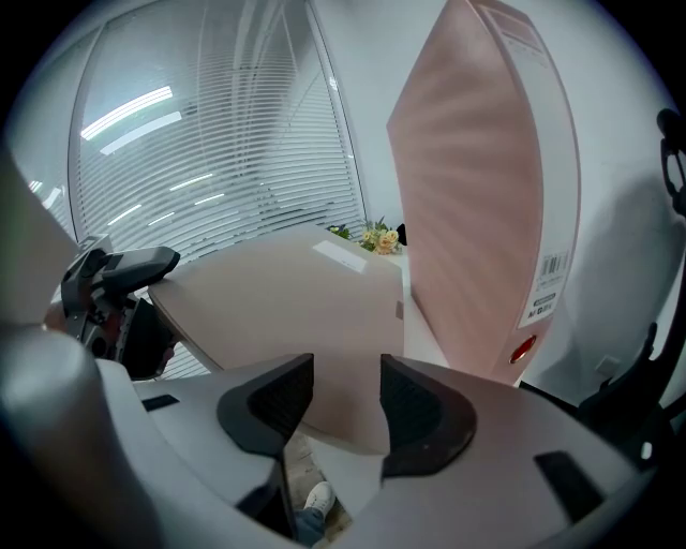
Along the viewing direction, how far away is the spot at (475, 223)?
It's roughly 9.2 cm from the lens.
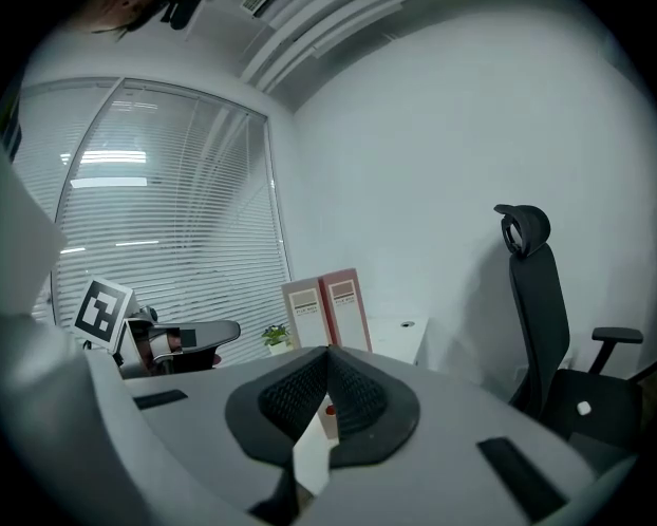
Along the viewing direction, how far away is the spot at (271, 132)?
It's roughly 99.3 cm from the lens.
